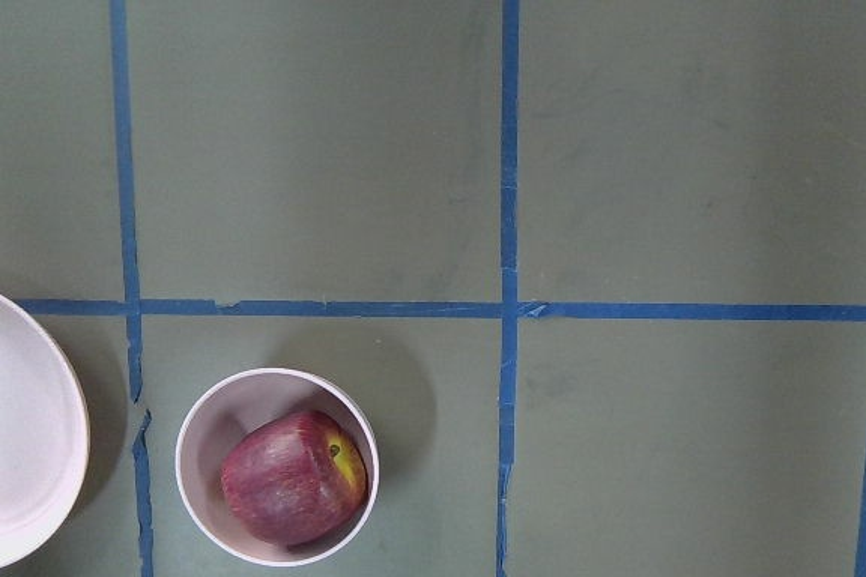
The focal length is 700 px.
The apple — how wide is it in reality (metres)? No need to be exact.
approx. 0.08 m
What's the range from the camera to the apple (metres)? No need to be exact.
approx. 0.39 m
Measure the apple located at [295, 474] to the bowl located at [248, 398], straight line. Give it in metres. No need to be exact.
approx. 0.08 m
